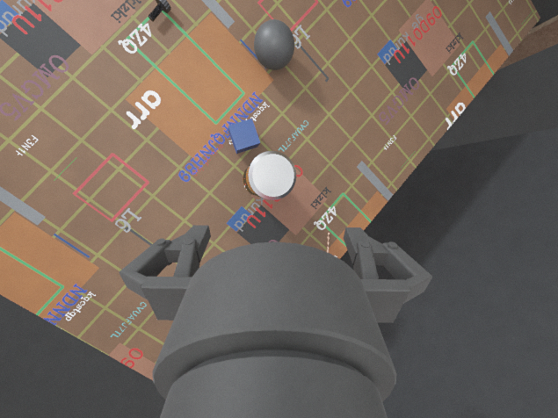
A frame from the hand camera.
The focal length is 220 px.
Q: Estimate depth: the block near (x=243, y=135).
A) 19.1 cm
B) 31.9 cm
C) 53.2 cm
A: B
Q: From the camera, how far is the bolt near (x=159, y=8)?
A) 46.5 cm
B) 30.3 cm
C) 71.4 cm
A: B
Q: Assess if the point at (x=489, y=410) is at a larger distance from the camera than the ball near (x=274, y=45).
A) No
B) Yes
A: B
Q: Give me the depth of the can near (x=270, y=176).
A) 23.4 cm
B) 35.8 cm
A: A
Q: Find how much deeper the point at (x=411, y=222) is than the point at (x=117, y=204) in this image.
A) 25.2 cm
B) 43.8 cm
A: B
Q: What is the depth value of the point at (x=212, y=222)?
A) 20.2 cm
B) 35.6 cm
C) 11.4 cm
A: B
